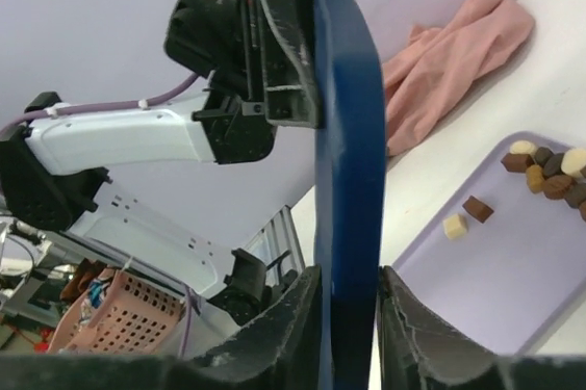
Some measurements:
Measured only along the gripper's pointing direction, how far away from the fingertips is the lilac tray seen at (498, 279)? About 7.0 inches
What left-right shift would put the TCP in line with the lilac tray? Right by 6.2 inches
